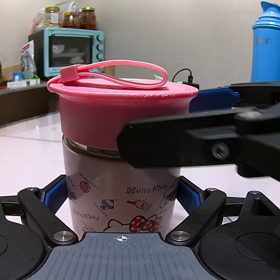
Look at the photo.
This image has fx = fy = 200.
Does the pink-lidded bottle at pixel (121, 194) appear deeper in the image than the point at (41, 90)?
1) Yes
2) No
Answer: 2)
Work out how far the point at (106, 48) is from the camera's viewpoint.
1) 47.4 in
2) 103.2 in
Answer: 1)
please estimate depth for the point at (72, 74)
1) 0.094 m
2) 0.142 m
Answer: 1)
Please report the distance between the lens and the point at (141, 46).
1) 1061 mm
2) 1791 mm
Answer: 1)
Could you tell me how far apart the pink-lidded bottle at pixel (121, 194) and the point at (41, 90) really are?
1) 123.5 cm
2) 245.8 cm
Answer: 1)
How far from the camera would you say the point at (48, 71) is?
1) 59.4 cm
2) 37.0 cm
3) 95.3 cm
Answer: 3)
